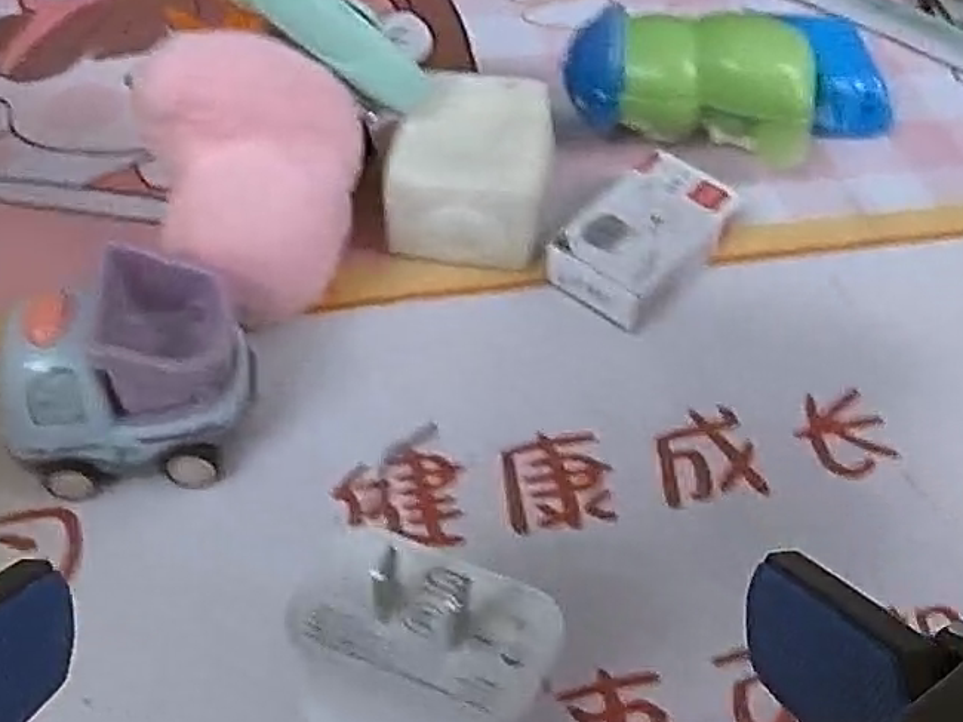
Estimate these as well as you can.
Question: Which is the far one, the whitish cube at pixel [468, 165] or the white plug adapter at pixel [427, 676]?
Answer: The whitish cube

Question: 2 cm wide hole, the whitish cube at pixel [468, 165] pass or not
Answer: No

Question: What's the 3D distance the white plug adapter at pixel [427, 676] to the whitish cube at pixel [468, 165]? Measure in cm.
Answer: 16.0 cm

